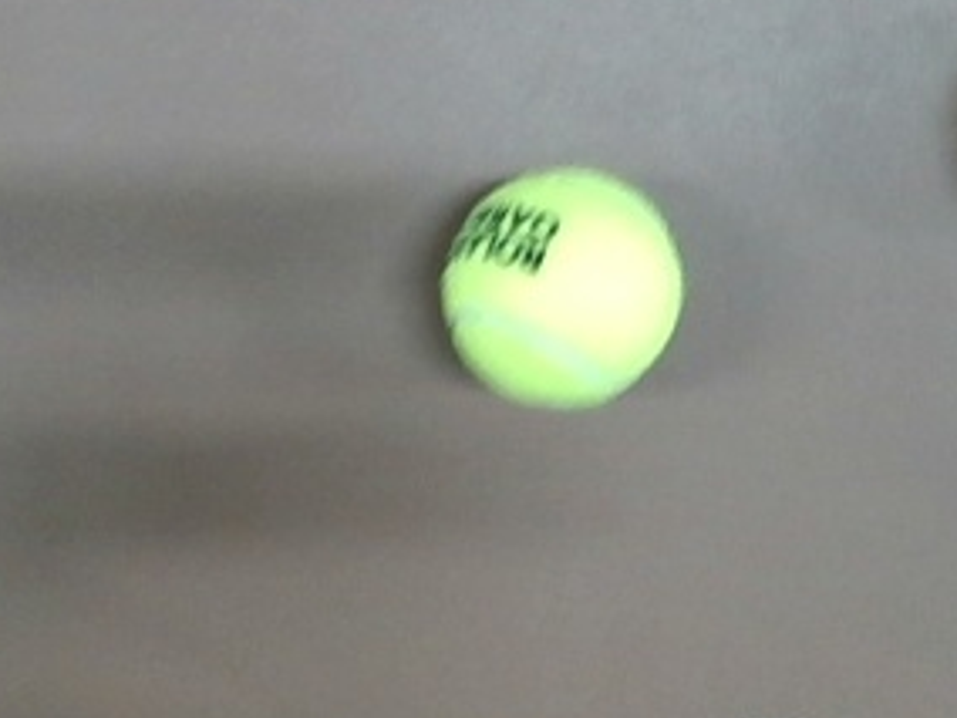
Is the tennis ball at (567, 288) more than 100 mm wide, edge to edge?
No.

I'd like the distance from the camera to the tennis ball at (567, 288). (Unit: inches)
13.8 in.

